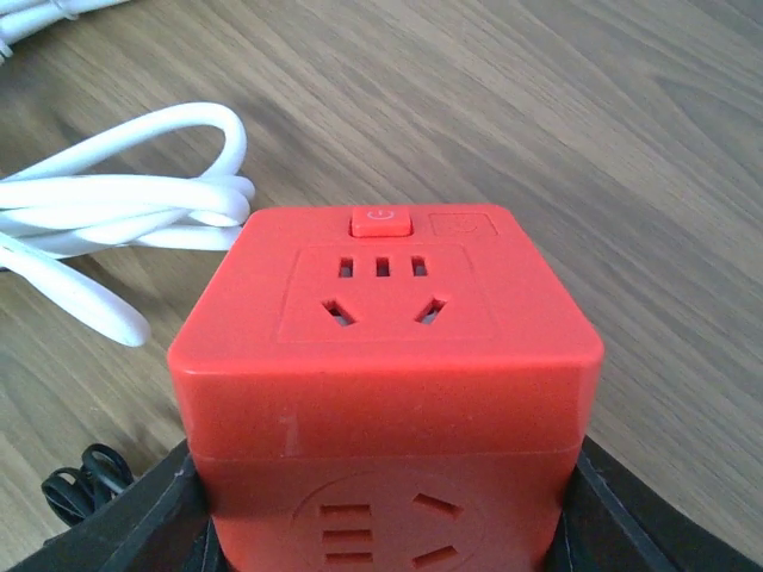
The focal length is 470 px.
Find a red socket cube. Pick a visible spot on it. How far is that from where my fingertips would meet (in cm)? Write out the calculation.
Where the fingertips would meet: at (385, 448), depth ≈ 9.6 cm
Red socket cube: at (384, 358), depth ≈ 6.2 cm
Forward = object depth - fingertip depth = 6.2 - 9.6 = -3.4 cm
Right of the fingertips ≈ 0.0 cm
Down from the fingertips ≈ -2.4 cm
Straight-line distance = √(forward² + right² + down²) = √((-3.4)² + 0.0² + (-2.4)²) = 4.2 cm
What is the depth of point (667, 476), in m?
0.145
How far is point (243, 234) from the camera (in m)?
0.094
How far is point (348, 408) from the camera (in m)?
0.064
